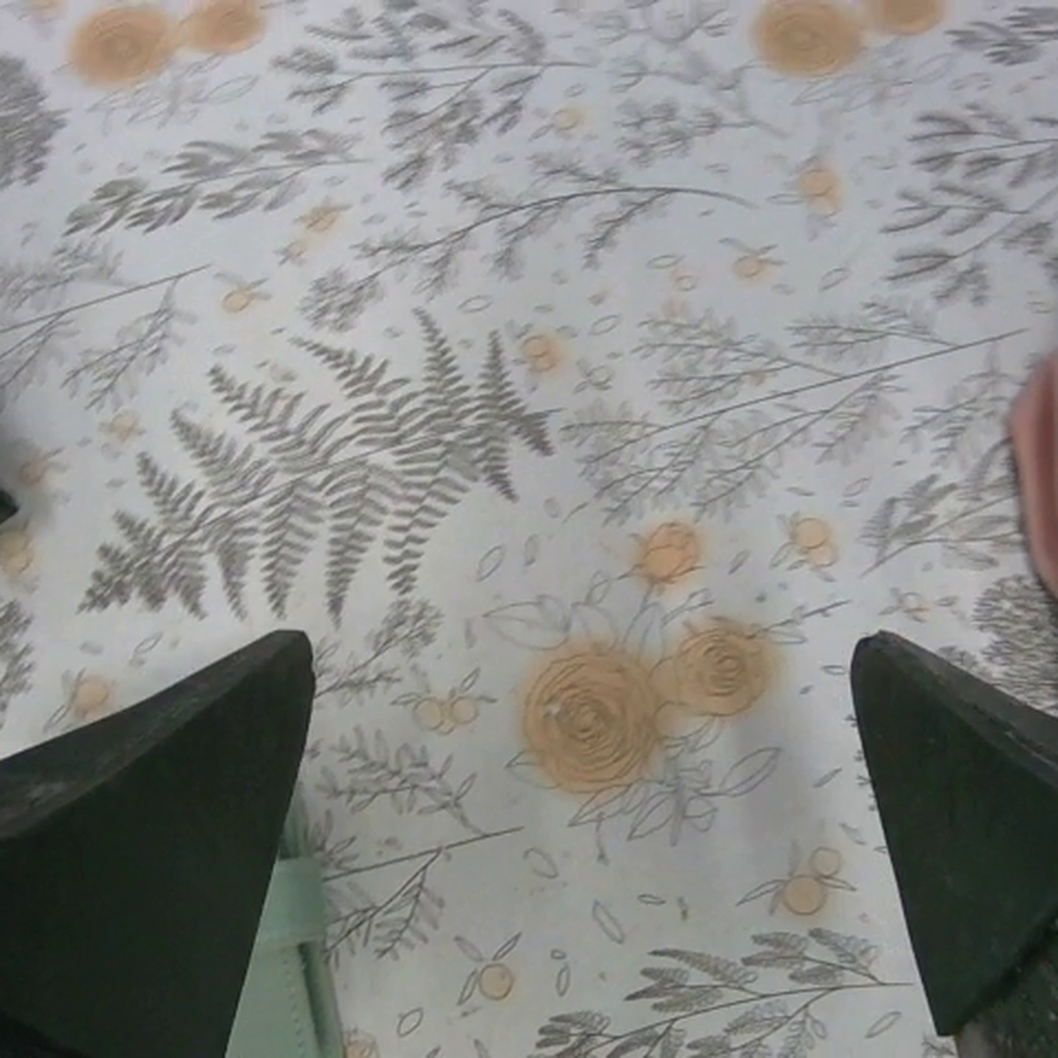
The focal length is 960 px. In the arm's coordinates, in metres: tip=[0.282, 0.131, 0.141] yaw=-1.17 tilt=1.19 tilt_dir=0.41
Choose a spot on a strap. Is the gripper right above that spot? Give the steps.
Strap: pixel (294, 893)
Where the gripper would land: (608, 747)
Gap right in the picture ≈ -0.088 m
Gap up in the picture ≈ -0.040 m
Picture right, in the arm's axes = (cos(yaw), sin(yaw)) = (cos(-1.17), sin(-1.17)) = (0.390, -0.921)
Picture up, in the arm's axes = (-sin(yaw), cos(yaw)) = (0.921, 0.390)
Move = gap right × picture right + gap up × picture up = -0.088 × (0.390, -0.921) + (-0.040) × (0.921, 0.390) = (-0.071, 0.065) m
Target = tip + move = (0.282, 0.131) + (-0.071, 0.065) = (0.211, 0.196) m
Length of the move = √((-0.071)² + 0.065²) = 0.096 m
Lined up (within 0.02 m)? 0.096 ≥ 0.02, so no
